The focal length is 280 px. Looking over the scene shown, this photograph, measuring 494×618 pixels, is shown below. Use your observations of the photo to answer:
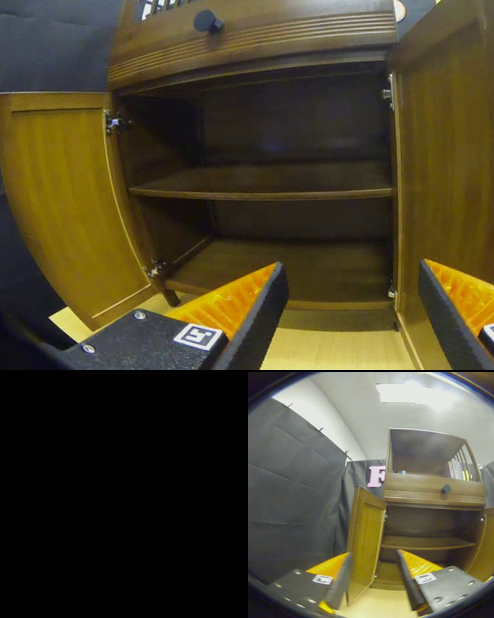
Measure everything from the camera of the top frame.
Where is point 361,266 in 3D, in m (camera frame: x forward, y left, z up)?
(0.576, -0.245, -0.224)

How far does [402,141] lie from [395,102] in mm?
61

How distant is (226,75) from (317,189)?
250mm

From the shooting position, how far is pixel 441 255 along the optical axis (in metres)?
0.193

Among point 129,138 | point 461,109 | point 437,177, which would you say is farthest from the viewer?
point 129,138

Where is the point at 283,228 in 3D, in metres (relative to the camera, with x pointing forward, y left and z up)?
(0.818, -0.101, -0.149)

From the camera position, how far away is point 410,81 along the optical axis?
9.16 inches

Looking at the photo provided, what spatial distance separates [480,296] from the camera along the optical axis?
0.078 meters

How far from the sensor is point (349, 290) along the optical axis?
1.639 feet

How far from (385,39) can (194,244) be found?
75.1 centimetres

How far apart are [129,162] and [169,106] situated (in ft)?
0.705

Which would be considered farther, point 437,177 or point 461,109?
point 437,177

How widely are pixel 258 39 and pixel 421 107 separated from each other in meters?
0.274

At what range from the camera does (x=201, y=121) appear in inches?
31.71

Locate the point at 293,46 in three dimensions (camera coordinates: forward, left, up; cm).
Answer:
(34.4, -5.5, 22.0)

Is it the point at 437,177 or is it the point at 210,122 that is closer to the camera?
the point at 437,177

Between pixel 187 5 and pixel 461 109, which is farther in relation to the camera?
pixel 187 5

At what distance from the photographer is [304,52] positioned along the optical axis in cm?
34.5

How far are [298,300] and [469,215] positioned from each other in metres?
0.436

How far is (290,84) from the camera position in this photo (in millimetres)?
674

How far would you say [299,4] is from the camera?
1.068ft

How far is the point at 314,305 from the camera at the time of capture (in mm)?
484

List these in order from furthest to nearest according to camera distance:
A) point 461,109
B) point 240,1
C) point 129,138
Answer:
point 129,138 > point 240,1 > point 461,109
